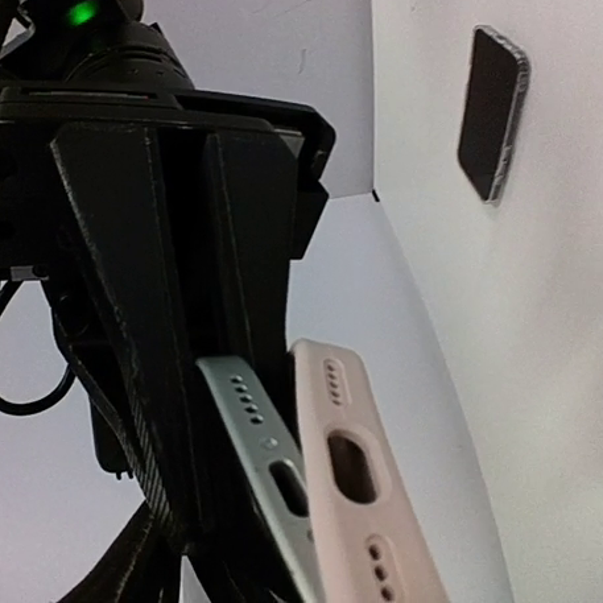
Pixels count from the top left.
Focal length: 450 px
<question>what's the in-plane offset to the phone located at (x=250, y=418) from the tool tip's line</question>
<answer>0.1 cm to the left and 4.4 cm up</answer>
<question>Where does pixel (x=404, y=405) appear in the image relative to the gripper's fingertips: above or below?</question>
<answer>above</answer>
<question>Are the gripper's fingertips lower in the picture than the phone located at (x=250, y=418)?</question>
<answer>yes</answer>
